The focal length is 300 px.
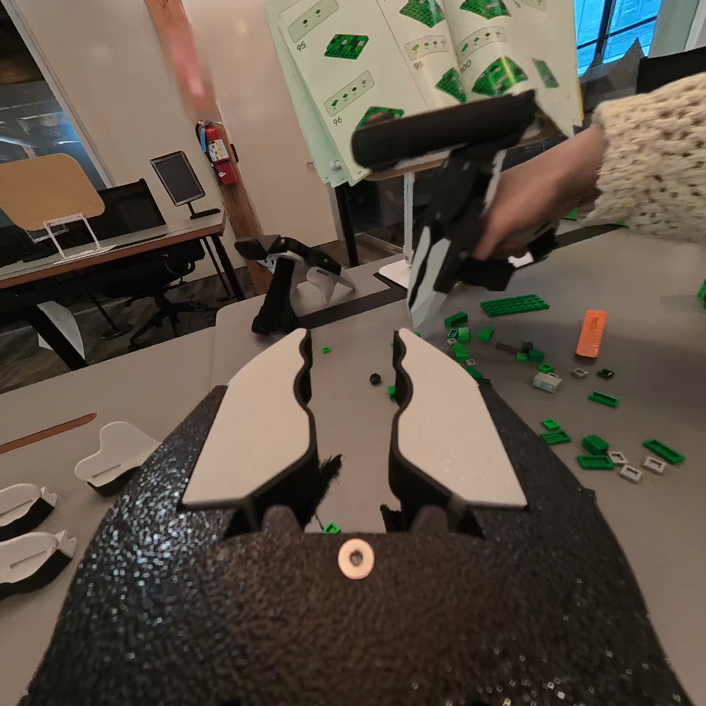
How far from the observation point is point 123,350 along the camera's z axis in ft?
7.369

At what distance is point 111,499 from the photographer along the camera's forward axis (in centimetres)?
26.0

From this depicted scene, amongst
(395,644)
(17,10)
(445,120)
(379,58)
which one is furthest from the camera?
(17,10)

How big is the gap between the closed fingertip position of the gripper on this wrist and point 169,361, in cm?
41.7

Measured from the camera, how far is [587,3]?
131.32 inches

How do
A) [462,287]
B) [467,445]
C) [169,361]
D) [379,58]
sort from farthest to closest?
1. [169,361]
2. [462,287]
3. [379,58]
4. [467,445]

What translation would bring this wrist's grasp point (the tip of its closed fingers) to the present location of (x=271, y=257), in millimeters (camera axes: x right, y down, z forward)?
(-112, -121, 257)

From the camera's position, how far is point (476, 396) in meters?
0.089

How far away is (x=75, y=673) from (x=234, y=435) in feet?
0.140

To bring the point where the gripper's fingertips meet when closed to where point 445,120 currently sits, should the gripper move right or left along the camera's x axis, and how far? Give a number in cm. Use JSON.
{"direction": "right", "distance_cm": 6.1}

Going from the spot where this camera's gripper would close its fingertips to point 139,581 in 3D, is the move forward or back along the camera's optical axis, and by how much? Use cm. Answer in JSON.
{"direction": "back", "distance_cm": 9.4}

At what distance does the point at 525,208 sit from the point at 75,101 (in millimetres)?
3998

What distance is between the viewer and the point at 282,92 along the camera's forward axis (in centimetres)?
298.0

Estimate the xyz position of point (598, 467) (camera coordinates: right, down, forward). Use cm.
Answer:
(14.5, 6.7, 17.5)

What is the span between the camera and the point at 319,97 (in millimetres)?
316

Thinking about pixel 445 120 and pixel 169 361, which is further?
pixel 169 361

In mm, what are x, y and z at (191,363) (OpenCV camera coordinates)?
(-235, 15, 431)

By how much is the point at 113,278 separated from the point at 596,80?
475.4 cm

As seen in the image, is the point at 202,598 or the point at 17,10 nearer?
the point at 202,598

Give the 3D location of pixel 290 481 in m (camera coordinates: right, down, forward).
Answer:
(-0.014, 0.030, 0.068)

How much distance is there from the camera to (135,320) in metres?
2.728

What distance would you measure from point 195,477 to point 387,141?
8.92 inches

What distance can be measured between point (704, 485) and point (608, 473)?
42mm

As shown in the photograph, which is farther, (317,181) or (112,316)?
(317,181)

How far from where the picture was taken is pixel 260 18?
8.803 ft

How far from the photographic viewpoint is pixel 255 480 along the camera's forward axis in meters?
0.065

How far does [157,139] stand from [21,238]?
5.744ft
